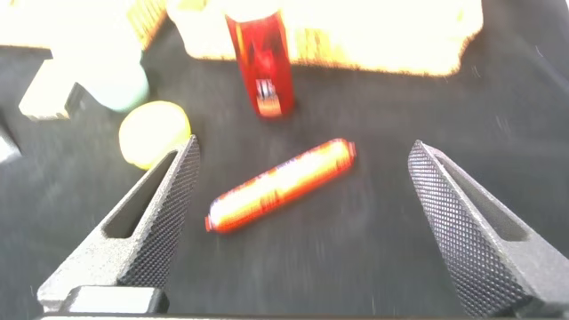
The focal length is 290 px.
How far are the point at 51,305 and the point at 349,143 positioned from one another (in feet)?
1.00

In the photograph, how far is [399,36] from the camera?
0.34 m

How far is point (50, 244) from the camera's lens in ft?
1.06

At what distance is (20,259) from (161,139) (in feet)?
0.69

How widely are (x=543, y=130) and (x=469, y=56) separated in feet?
0.42

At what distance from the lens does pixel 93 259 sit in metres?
0.07

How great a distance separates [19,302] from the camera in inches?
11.70

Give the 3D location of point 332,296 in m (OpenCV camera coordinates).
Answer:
(0.045, 0.121, 0.261)

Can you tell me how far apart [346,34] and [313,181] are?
19.0cm

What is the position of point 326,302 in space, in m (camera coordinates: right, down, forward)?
(0.040, 0.126, 0.259)

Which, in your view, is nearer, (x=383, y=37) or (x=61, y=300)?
(x=61, y=300)

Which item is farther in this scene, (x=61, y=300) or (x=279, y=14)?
(x=279, y=14)

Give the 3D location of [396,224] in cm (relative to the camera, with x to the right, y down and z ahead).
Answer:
(11.1, 6.0, 28.0)

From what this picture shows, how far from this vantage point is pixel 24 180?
0.37 meters

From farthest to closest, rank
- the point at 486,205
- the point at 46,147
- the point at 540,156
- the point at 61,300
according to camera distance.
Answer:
the point at 46,147
the point at 540,156
the point at 486,205
the point at 61,300

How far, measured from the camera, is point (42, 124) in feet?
1.36

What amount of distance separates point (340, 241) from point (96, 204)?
28.7 centimetres

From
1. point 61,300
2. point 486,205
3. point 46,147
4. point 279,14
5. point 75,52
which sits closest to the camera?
point 61,300

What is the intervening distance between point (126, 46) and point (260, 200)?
25.8 cm

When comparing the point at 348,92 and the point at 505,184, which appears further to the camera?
the point at 348,92

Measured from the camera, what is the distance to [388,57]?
0.37 metres

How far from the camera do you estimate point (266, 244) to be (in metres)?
0.29

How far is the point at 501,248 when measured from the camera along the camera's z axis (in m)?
0.08
